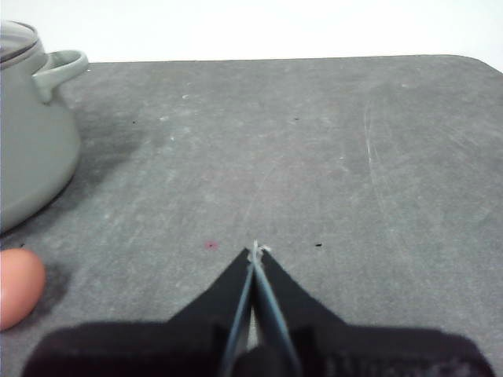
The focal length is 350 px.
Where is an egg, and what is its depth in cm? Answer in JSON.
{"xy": [17, 288], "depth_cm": 22.5}
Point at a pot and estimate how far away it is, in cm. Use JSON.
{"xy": [31, 150], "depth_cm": 28.9}
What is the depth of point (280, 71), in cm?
65.0
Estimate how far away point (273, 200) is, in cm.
33.9
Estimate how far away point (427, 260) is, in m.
0.275
